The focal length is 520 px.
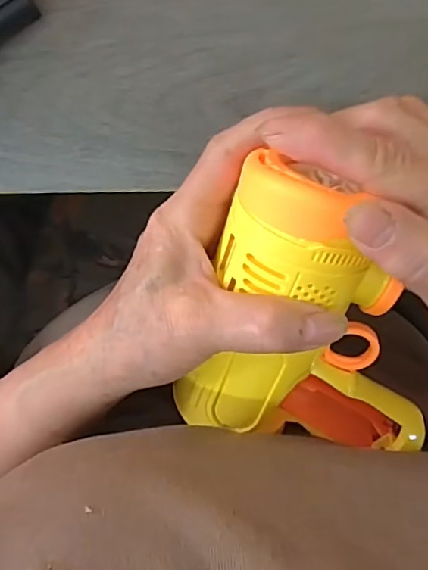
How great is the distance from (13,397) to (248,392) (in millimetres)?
104

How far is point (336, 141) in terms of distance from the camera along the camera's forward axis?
0.174 meters

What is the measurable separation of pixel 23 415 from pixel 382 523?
0.488ft

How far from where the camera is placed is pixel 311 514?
175 mm

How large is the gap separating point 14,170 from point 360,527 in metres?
0.222

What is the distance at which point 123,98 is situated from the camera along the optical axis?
0.840 ft

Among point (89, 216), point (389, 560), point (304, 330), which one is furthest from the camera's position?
point (89, 216)

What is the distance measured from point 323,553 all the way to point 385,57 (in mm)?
219

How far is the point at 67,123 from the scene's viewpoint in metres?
0.258

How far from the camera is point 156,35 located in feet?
0.822

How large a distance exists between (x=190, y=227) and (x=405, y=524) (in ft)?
0.413

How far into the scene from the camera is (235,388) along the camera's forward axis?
0.228 metres

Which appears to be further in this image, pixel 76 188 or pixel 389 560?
pixel 76 188

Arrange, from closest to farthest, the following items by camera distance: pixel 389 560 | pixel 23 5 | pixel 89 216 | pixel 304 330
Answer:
pixel 389 560
pixel 304 330
pixel 23 5
pixel 89 216

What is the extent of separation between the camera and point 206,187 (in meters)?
0.205

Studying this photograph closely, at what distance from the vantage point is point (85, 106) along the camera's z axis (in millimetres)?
256

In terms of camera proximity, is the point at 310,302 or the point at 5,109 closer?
the point at 310,302

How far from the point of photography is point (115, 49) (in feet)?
0.824

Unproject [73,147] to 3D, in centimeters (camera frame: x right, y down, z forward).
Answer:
(-7.3, -7.1, 26.1)

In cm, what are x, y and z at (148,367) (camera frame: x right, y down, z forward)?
(-2.7, 3.2, 20.9)

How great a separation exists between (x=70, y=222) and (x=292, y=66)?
19.1cm

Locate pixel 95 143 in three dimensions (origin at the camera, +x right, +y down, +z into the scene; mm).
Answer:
(-61, -73, 261)
